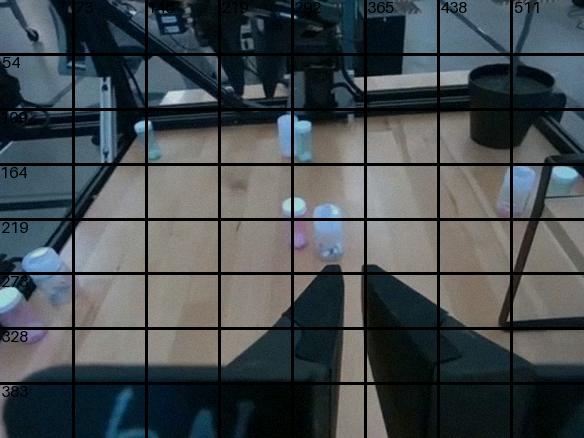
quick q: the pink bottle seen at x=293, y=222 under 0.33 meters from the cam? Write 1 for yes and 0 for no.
0
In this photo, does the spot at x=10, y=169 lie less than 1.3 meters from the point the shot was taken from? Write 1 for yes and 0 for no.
0
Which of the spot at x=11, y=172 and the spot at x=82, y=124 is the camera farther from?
Probably the spot at x=11, y=172.
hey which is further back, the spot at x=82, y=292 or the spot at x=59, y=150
It's the spot at x=59, y=150.
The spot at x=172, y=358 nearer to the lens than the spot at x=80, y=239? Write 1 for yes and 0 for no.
1
